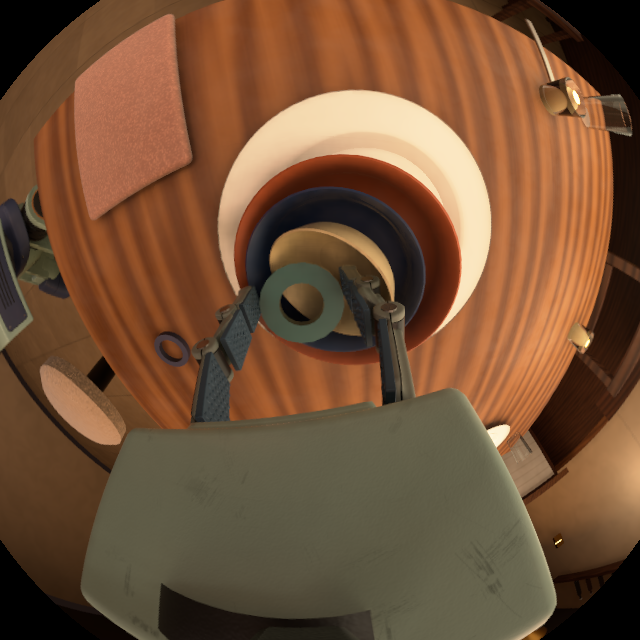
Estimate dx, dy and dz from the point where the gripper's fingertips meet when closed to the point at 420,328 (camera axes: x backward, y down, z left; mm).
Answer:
(-13, 22, -100)

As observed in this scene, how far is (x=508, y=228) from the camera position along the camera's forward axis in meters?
0.209

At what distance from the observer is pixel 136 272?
0.207 m

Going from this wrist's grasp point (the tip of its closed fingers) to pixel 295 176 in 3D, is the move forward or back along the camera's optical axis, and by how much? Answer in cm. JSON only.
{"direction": "back", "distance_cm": 3.6}

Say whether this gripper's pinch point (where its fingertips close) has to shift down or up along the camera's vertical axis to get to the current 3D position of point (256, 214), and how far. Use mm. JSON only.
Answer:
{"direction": "up", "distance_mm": 62}

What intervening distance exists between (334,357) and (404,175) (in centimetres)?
16.0

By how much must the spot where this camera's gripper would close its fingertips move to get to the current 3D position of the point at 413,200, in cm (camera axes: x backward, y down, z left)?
(3.1, -6.8, -8.1)

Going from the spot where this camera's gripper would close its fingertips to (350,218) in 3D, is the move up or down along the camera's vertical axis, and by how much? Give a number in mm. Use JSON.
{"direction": "up", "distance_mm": 64}

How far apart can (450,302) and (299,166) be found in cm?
13.9

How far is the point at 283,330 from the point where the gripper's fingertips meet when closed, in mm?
36

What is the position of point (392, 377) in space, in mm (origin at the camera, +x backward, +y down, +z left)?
(-75, 19, -24)

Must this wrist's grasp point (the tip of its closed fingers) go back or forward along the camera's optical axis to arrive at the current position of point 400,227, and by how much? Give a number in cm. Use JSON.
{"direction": "back", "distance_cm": 2.9}

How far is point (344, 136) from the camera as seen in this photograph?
0.503 ft

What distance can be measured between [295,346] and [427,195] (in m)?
0.162

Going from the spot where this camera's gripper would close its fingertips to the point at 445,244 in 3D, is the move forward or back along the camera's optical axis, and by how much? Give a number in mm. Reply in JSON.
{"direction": "back", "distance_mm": 28}

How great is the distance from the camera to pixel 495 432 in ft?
1.513

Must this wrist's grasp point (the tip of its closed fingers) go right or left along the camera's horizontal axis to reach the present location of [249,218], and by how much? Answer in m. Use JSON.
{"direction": "left", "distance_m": 0.034}

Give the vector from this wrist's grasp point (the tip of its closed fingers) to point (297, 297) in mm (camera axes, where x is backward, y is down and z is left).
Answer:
(-36, -5, 4)

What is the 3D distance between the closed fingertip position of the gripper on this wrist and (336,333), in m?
0.061

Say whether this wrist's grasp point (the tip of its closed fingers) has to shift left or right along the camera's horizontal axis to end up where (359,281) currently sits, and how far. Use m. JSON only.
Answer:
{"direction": "right", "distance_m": 0.041}
